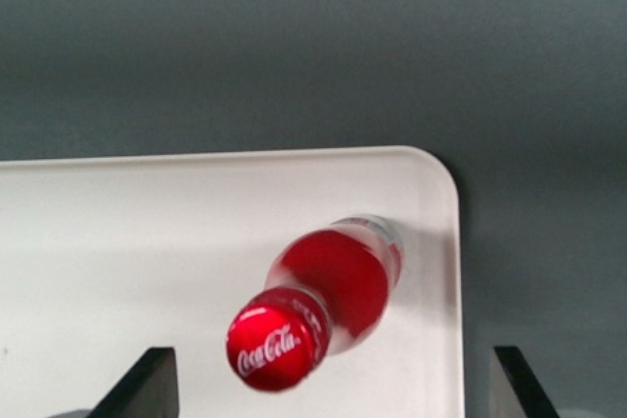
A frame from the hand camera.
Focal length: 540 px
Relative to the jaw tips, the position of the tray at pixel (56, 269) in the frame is higher.
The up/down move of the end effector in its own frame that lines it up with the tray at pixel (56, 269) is 37 mm down.
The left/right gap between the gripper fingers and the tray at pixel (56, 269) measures 198 mm left.
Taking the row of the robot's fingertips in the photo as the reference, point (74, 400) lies below it.
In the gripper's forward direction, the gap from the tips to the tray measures 199 mm.
